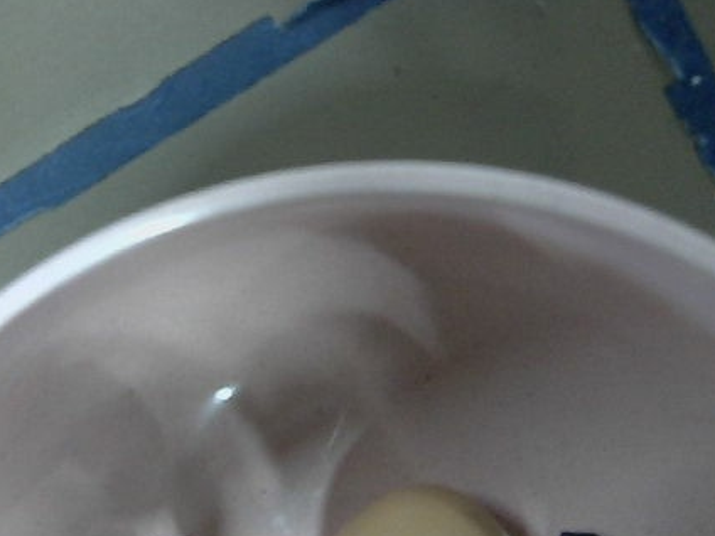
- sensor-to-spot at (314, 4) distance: 15 centimeters
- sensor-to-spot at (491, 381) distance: 15 centimeters
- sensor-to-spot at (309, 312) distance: 15 centimeters
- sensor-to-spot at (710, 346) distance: 13 centimeters
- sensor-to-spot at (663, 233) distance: 16 centimeters
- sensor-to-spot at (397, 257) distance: 14 centimeters
